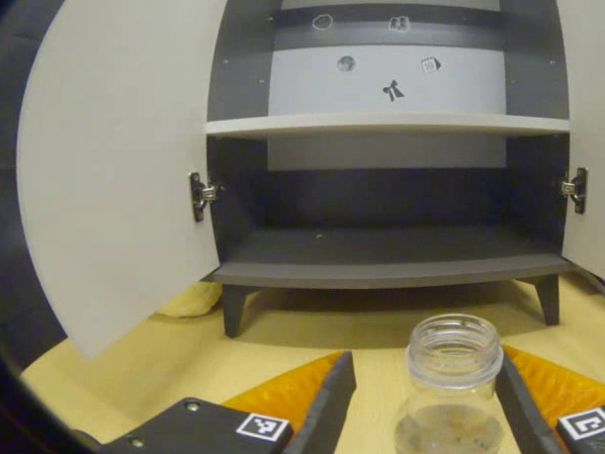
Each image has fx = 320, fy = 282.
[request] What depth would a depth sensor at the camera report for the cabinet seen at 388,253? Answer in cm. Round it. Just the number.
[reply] 45
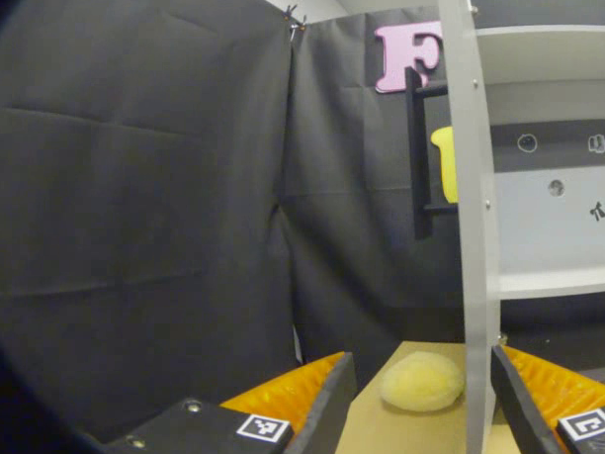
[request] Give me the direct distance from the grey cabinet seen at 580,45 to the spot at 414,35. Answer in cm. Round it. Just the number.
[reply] 72
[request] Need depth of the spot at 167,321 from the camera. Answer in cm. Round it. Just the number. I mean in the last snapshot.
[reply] 73
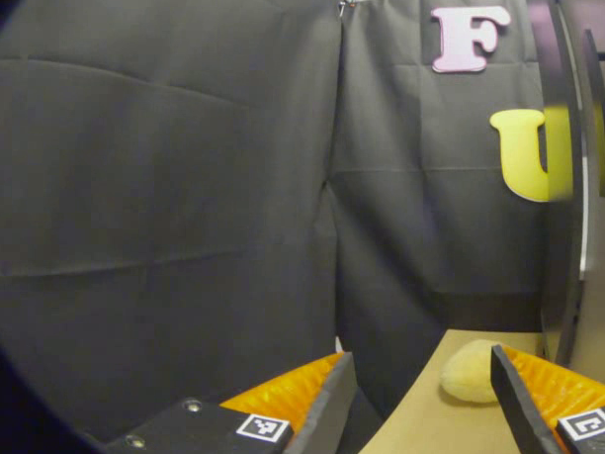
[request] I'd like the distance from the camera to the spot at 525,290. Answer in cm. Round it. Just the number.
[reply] 73
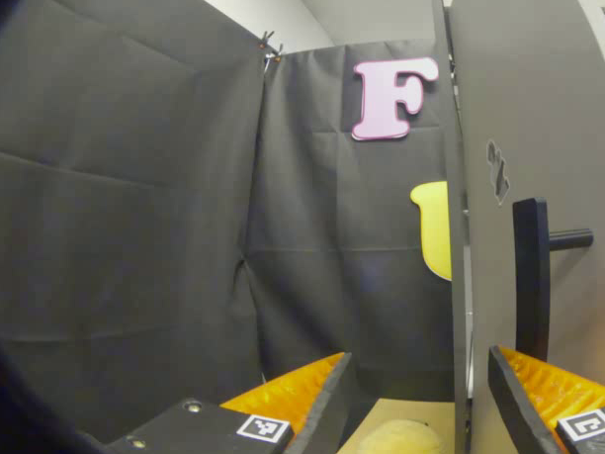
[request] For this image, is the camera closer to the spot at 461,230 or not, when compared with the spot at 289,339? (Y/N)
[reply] Y.
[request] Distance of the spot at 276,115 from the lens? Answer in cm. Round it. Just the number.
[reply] 103
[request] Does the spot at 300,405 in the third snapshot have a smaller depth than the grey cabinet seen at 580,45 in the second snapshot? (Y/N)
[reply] Y.
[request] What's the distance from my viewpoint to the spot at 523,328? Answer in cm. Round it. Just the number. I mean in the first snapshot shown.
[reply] 39
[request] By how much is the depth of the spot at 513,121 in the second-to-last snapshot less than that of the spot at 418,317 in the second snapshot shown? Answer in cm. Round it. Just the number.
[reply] 23
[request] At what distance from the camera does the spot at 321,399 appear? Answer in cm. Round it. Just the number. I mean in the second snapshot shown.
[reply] 11
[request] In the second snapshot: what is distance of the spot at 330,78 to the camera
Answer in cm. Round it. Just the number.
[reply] 103
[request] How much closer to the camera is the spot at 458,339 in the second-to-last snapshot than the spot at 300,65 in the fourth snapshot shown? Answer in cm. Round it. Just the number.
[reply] 25
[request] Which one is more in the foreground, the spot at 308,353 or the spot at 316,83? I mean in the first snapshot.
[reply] spot at 308,353
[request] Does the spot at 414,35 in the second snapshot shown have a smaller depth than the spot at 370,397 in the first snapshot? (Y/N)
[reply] N.
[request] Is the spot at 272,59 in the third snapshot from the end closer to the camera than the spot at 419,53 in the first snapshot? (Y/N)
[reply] N.
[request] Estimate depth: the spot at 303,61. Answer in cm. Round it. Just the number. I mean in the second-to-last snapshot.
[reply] 90
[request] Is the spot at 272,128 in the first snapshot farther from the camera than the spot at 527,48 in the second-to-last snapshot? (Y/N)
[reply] N.
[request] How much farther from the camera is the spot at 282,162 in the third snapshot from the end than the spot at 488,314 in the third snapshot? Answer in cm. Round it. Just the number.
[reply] 30
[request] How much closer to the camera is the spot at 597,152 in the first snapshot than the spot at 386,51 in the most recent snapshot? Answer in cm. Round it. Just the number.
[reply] 72
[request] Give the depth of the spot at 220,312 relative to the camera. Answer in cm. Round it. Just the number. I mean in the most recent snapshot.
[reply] 86
